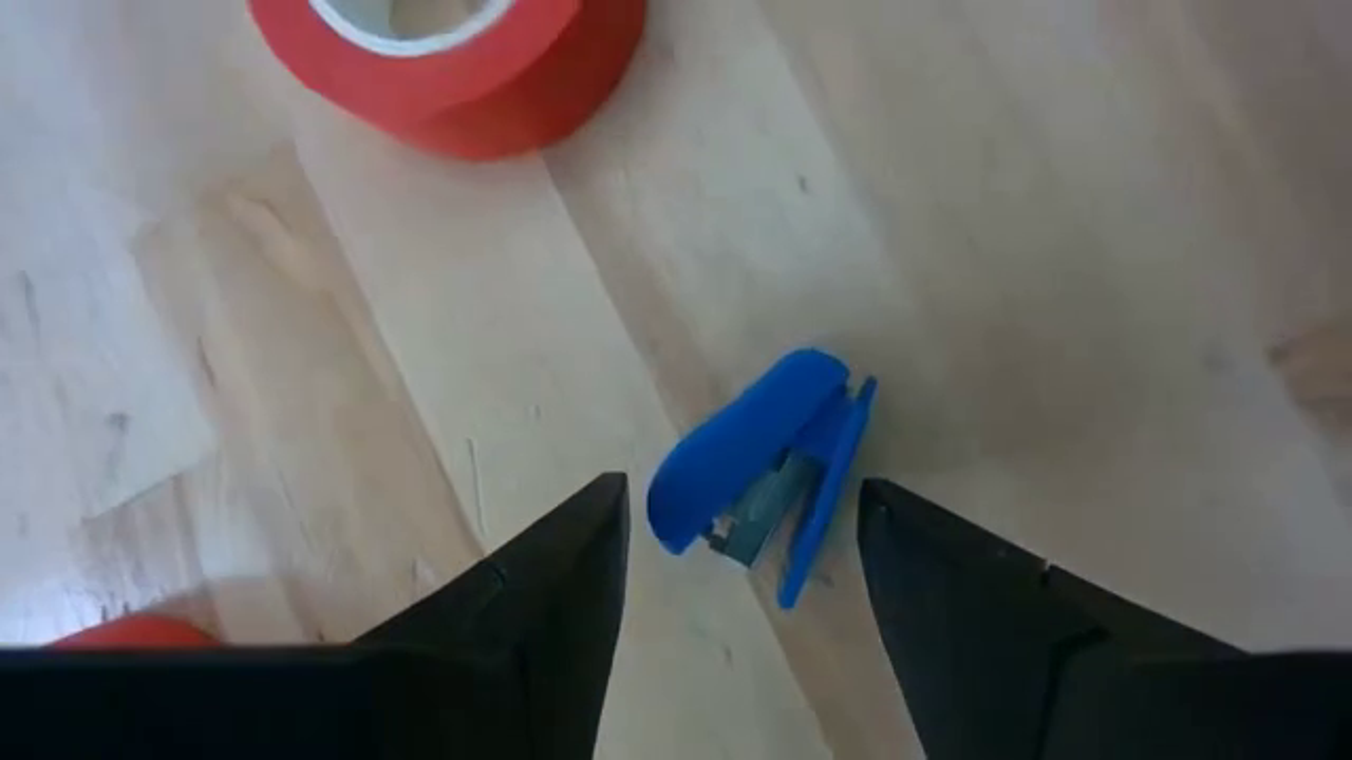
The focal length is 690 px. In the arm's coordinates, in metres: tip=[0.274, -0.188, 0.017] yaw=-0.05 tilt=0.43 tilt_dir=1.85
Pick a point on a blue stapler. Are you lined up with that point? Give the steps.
Blue stapler: pixel (763, 461)
Going straight down, the gripper lands at: (745, 504)
Gap right in the image ~ 0.003 m
Gap up in the image ~ 0.007 m
Image right, in the arm's axes = (cos(yaw), sin(yaw)) = (cos(-0.05), sin(-0.05)) = (0.999, -0.050)
Image up, in the arm's axes = (-sin(yaw), cos(yaw)) = (0.050, 0.999)
Move = gap right * image right + gap up * image up = 0.003 * (0.999, -0.050) + 0.007 * (0.050, 0.999) = (0.003, 0.007) m
New position = tip + move = (0.274, -0.188) + (0.003, 0.007) = (0.277, -0.181) m
Distance to move = sqrt(0.003**2 + 0.007**2) = 0.008 m
Lined up (within 0.02 m)? 0.008 < 0.02, so yes
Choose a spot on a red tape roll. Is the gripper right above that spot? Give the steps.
Red tape roll: pixel (480, 98)
Going straight down, the gripper lands at: (745, 504)
Gap right in the image ~ -0.038 m
Gap up in the image ~ 0.061 m
Image right, in the arm's axes = (cos(yaw), sin(yaw)) = (cos(-0.05), sin(-0.05)) = (0.999, -0.050)
Image up, in the arm's axes = (-sin(yaw), cos(yaw)) = (0.050, 0.999)
Move = gap right * image right + gap up * image up = -0.038 * (0.999, -0.050) + 0.061 * (0.050, 0.999) = (-0.035, 0.063) m
New position = tip + move = (0.274, -0.188) + (-0.035, 0.063) = (0.239, -0.125) m
Distance to move = sqrt((-0.035)**2 + 0.063**2) = 0.072 m
Lined up (within 0.02 m)? 0.072 >= 0.02, so no
